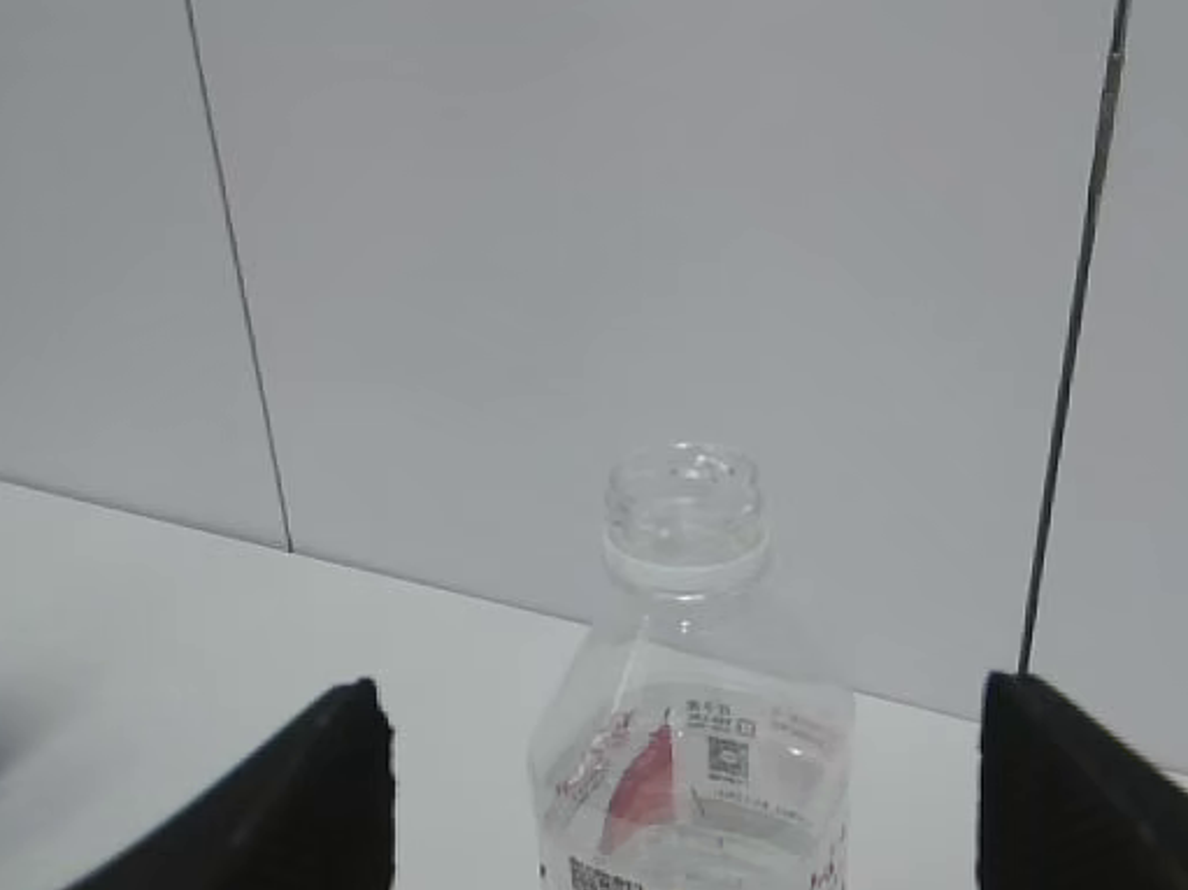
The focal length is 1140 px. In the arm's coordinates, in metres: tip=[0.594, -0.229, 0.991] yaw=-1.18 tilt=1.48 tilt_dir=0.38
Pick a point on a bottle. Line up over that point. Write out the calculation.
Bottle: at (693, 737)
Going straight down, the gripper lands: below the picture
Offset right in the picture ≈ 0.009 m
Offset up in the picture ≈ 0.079 m
Picture right, in the arm's axes = (cos(yaw), sin(yaw)) = (cos(-1.18), sin(-1.18)) = (0.381, -0.925)
Picture up, in the arm's axes = (-sin(yaw), cos(yaw)) = (0.925, 0.381)
Move = offset right × picture right + offset up × picture up = 0.009 × (0.381, -0.925) + 0.079 × (0.925, 0.381) = (0.077, 0.022) m
Target = tip + move = (0.594, -0.229) + (0.077, 0.022) = (0.671, -0.207) m
Length of the move = √(0.077² + 0.022²) = 0.080 m
Lined up before the move (within 0.02 m)? 0.080 ≥ 0.02, so no
